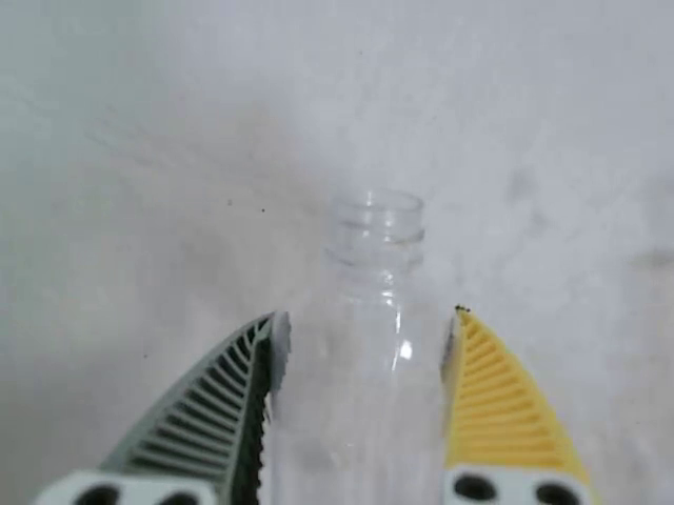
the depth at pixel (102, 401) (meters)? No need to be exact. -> Approximately 0.17 meters.
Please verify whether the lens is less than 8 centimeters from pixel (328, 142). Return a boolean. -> False
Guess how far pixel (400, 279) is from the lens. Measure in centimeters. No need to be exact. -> Roughly 16 centimeters from the viewpoint.
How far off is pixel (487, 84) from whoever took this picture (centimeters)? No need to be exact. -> Somewhere near 17 centimeters.
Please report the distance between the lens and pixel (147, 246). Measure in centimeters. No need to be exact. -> 17 centimeters, roughly.
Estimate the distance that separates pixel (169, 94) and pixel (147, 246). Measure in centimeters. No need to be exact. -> Just about 6 centimeters.
